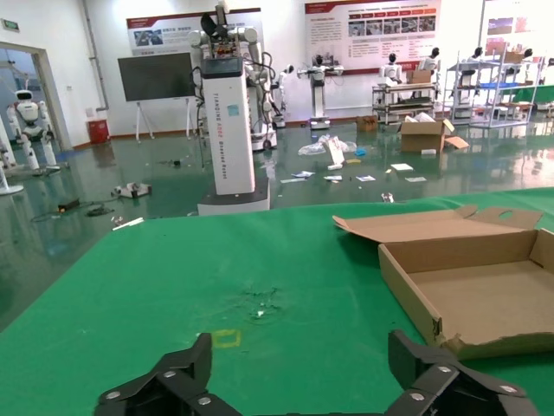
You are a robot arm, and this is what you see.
the spot at (23, 367) distance from lens (m) ... 0.41
measured depth of the empty box seen at (485, 295) (m) ... 0.46
the empty box seen at (485, 295) distance from the spot at (395, 183) (m) ... 2.98
closer: the spot at (395, 183) or the spot at (253, 197) ... spot at (253, 197)
